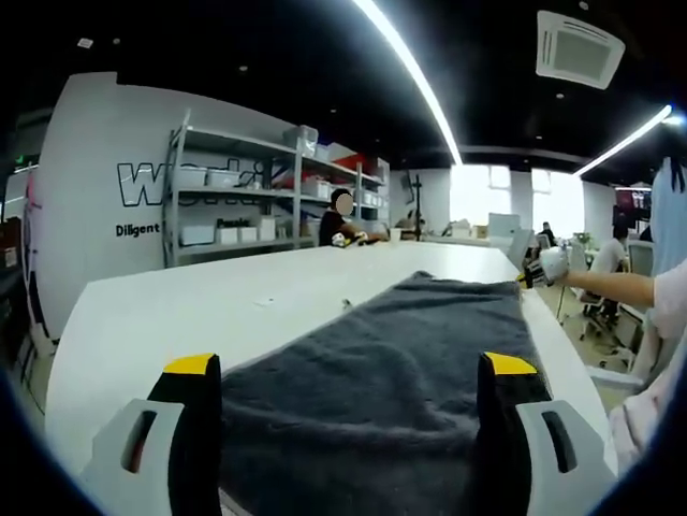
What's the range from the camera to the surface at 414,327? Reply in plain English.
The estimated depth of the surface at 414,327 from the camera is 13.1 inches.

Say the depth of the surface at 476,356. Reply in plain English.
The camera is separated from the surface at 476,356 by 9.3 inches.

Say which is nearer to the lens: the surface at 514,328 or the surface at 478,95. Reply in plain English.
Checking the surface at 514,328 against the surface at 478,95, the one with less depth is the surface at 514,328.

